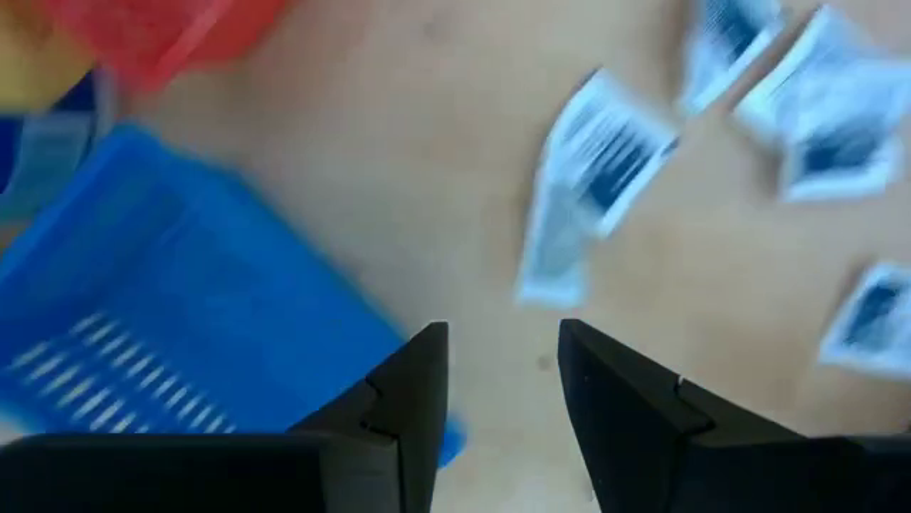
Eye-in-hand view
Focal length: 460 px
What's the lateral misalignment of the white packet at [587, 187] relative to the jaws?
It's 44 mm right.
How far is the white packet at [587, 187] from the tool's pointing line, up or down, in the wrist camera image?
Go 16 mm up.
